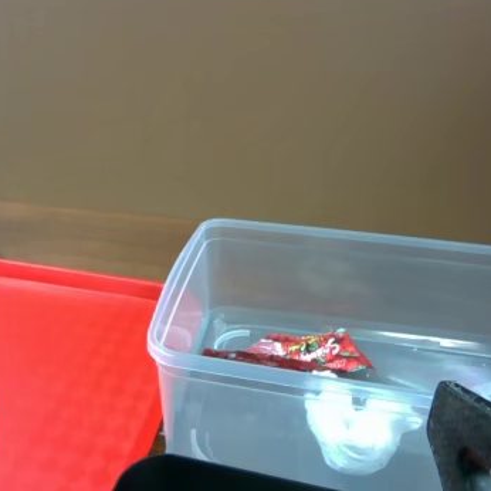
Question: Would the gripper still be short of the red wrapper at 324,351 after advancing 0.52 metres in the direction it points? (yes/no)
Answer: No

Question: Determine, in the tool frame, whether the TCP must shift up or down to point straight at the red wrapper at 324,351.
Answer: Down

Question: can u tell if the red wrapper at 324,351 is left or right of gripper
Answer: Right

